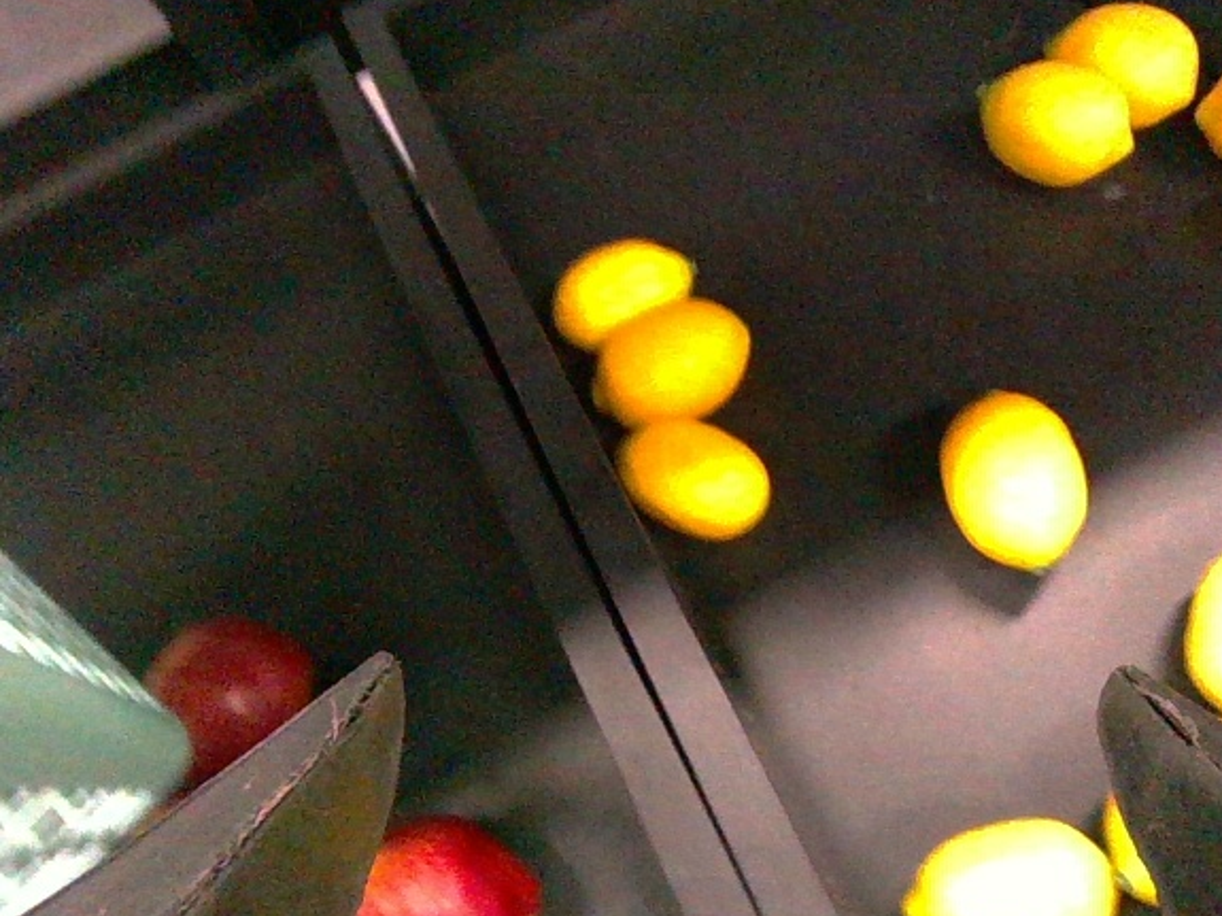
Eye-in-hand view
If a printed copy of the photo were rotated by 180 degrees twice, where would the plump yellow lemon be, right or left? right
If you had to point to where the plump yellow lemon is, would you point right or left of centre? right
